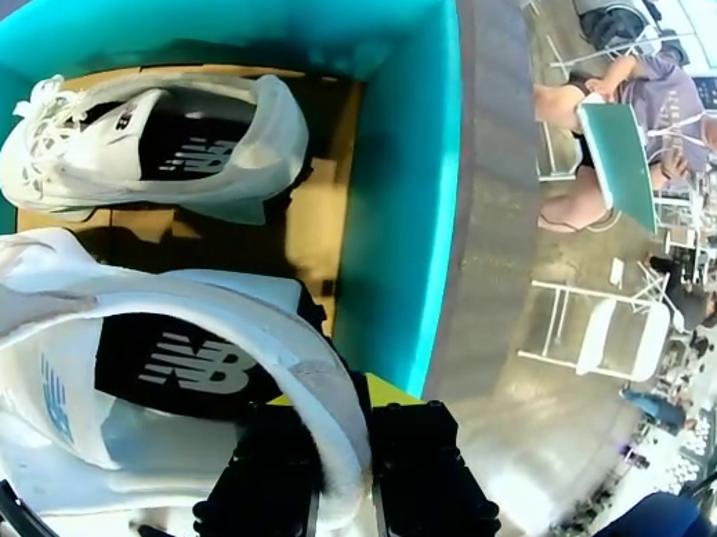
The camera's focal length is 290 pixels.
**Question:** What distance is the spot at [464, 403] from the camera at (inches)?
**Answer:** 13.4 in.

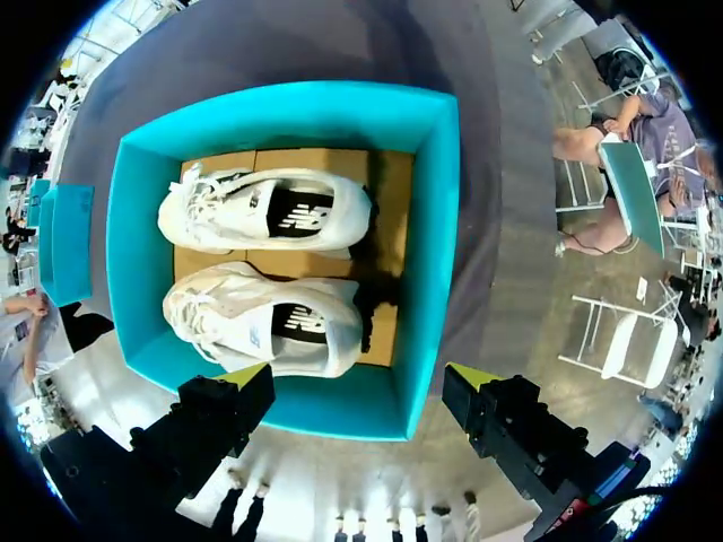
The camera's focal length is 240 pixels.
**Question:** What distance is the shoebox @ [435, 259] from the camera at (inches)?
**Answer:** 6.8 in.

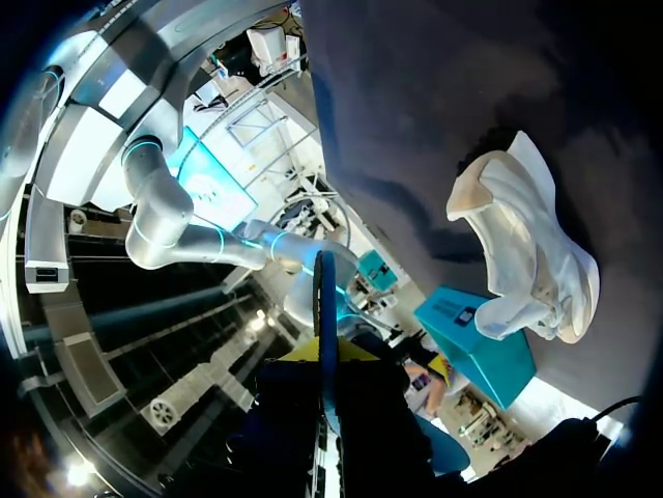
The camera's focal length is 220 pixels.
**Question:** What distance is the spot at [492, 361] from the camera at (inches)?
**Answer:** 13.0 in.

